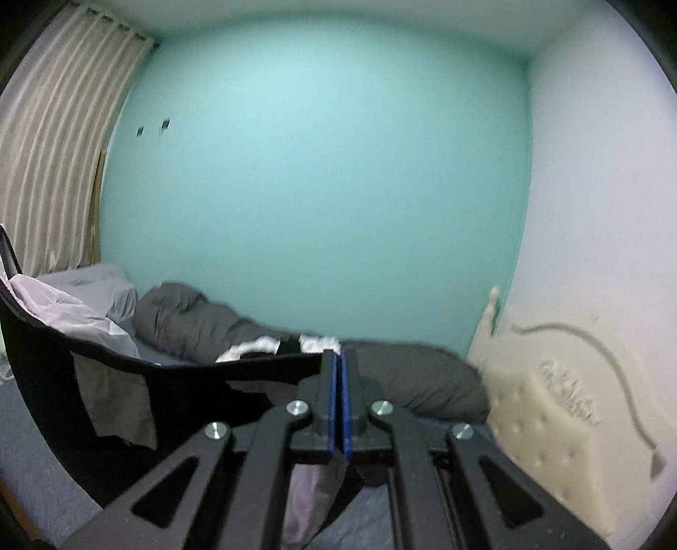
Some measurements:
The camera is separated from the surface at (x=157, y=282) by 140 centimetres.
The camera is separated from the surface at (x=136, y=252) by 138 centimetres.
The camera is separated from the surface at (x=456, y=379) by 100 centimetres.
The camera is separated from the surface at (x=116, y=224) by 136 centimetres.
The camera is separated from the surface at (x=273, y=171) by 121 centimetres.
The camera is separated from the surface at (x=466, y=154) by 108 centimetres.
